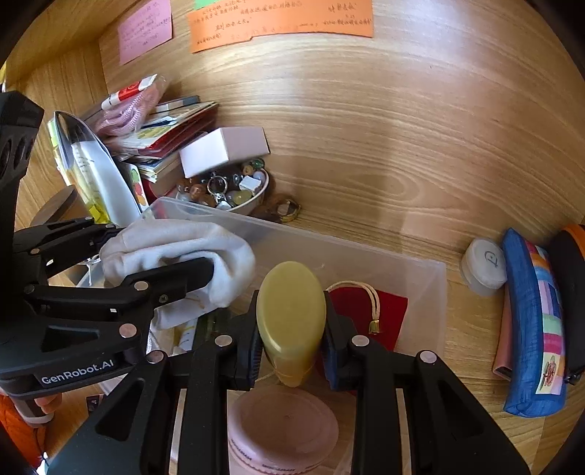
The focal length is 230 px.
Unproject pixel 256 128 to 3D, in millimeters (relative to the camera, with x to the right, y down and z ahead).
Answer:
(-36, -127, 222)

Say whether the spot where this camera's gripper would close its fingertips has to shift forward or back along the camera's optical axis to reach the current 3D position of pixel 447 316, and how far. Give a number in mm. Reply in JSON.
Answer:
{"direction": "forward", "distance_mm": 41}

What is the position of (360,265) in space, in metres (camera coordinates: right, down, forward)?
(0.049, 0.014, 0.150)

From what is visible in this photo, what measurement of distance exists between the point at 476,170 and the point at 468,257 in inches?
3.73

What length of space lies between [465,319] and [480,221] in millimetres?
110

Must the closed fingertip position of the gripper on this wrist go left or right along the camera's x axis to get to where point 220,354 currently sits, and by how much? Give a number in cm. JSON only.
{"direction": "left", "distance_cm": 2.4}

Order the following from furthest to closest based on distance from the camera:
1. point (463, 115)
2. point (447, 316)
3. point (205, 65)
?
point (205, 65), point (447, 316), point (463, 115)

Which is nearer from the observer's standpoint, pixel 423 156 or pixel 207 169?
pixel 423 156

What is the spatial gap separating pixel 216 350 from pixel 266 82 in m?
0.24

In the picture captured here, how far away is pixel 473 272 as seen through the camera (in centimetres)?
18.0

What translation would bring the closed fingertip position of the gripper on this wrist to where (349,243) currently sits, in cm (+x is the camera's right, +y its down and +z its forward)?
(3.8, -3.7, 1.6)

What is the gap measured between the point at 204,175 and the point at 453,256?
0.995 ft

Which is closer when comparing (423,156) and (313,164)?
(423,156)

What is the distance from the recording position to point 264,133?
235 millimetres

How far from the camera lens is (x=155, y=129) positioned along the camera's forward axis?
18.4 centimetres

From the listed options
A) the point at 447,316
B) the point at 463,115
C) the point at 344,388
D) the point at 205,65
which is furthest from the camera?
the point at 205,65

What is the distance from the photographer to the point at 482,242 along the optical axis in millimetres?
190

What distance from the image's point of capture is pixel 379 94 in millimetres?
159

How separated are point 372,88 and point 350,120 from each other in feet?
0.13

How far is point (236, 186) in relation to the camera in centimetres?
23.2

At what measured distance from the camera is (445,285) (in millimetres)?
111

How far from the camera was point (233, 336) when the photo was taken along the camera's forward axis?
3.03 inches

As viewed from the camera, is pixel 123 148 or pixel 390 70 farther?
pixel 123 148

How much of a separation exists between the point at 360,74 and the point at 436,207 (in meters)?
0.16

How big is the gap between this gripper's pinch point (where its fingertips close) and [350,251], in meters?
0.05

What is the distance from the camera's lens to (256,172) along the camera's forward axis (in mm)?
239

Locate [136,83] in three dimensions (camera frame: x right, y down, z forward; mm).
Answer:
(-193, -203, 178)
